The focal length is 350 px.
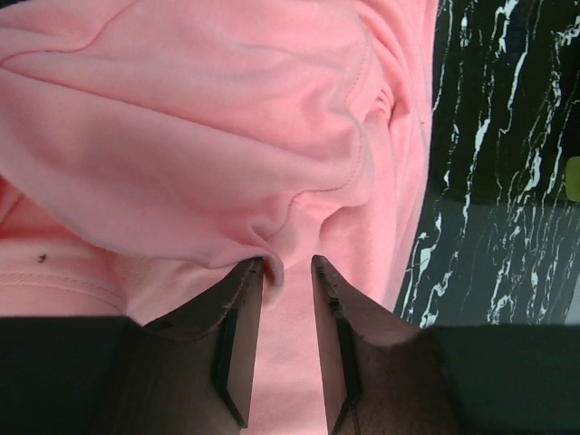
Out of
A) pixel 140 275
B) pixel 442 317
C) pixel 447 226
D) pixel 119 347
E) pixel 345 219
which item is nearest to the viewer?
pixel 119 347

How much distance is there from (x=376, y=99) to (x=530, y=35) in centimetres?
21.6

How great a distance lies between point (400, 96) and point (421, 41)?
0.135 ft

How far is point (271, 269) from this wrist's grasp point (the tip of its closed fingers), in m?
0.007

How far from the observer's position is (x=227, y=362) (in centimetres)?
7.1

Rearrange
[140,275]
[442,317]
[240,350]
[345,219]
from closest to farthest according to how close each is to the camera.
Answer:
[240,350]
[140,275]
[345,219]
[442,317]

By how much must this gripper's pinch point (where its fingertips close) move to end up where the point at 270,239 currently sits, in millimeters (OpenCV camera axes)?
(-7, -11, 0)

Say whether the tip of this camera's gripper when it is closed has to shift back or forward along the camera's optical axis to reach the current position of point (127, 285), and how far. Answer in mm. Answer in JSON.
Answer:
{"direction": "back", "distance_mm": 29}

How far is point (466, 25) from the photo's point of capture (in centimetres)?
24.0

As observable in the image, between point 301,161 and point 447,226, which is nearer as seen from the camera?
point 301,161

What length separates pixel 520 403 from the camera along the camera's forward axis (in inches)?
1.18

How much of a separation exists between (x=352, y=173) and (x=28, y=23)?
11.9cm

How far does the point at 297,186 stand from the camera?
0.14 m

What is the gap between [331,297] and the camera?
3.82 inches

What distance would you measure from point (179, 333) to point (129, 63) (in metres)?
0.08

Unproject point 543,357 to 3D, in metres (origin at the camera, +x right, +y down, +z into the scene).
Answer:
(0.023, 0.013, 0.032)

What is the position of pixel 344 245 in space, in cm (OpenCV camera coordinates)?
(2.8, 1.3, 18.4)

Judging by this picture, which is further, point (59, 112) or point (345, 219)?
point (345, 219)

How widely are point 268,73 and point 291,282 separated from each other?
3.70 inches

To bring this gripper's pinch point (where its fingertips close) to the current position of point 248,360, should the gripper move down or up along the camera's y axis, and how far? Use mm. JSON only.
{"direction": "down", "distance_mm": 23}

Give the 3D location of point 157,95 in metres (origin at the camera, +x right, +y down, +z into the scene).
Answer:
(-0.042, -0.039, 0.111)

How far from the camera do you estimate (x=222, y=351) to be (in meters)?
0.07

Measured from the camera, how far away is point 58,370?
0.03 meters

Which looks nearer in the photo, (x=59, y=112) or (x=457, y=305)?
(x=59, y=112)

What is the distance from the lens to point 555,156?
0.38m

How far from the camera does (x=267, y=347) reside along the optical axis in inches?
6.77
